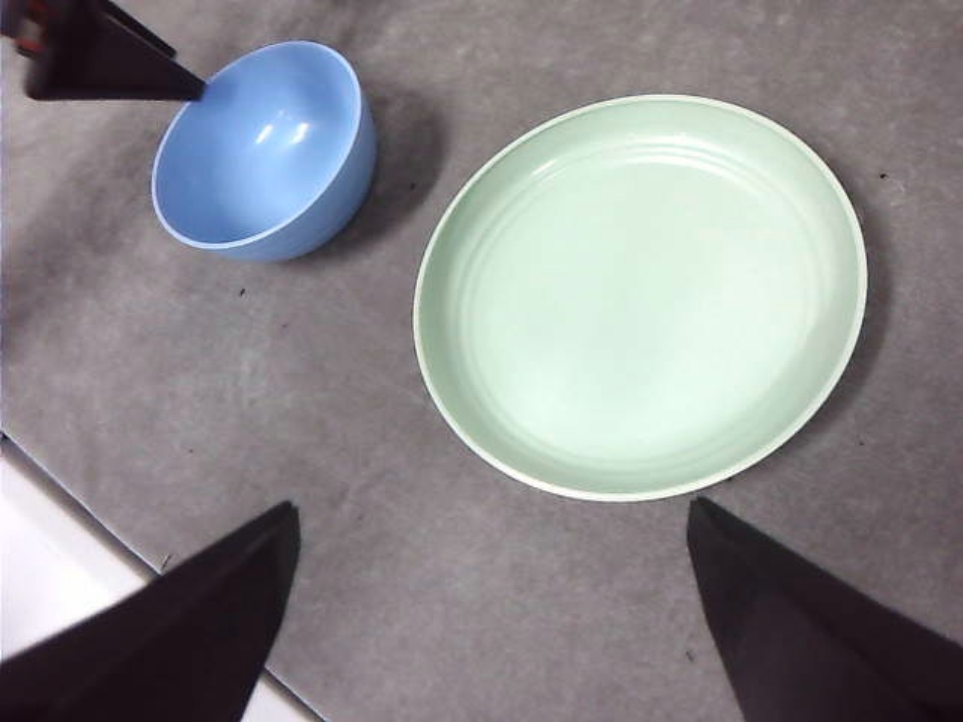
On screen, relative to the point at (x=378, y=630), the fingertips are higher.
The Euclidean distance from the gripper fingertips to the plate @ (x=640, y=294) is 21.9cm.
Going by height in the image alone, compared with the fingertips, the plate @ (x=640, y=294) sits higher.
